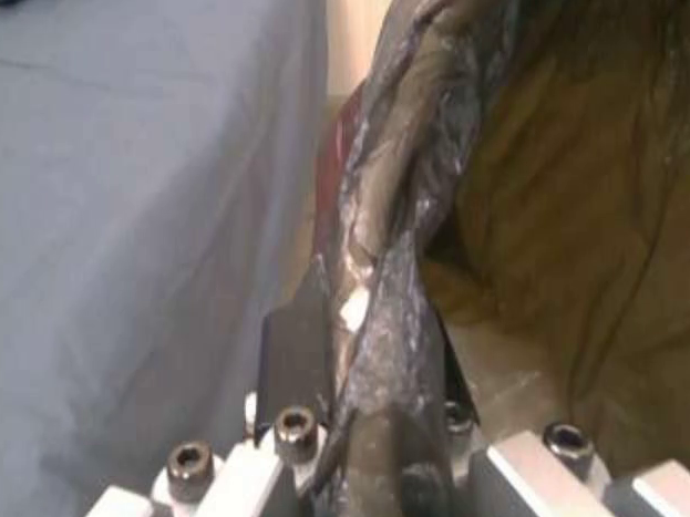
(1) Can you see whether the point at (58, 246) or the point at (335, 52) is farther from the camera?
Solution: The point at (335, 52) lies farther out.
(2) How far does the point at (335, 52) sit from the sofa at (20, 205)? Give it in millimeters.
Solution: Best guess: 652 millimeters.
(3) Which one is closer to the lens, the point at (173, 271) or the point at (219, 91), in this image?
Solution: The point at (173, 271) is nearer.
(4) depth of the sofa at (20, 205)
Give it in millimeters.
Solution: It's roughly 393 millimeters from the lens.
(5) Which is closer to the camera if you compare the point at (168, 182) and the point at (80, 442)?
Solution: The point at (80, 442), I think.
(6) Estimate depth: the point at (173, 400). Give it in millimeters.
Solution: 370 millimeters from the camera.
(7) Roughly how far is the point at (80, 442) from the point at (168, 182) in the actual scene? Give it in millimeters.
Solution: Close to 165 millimeters.
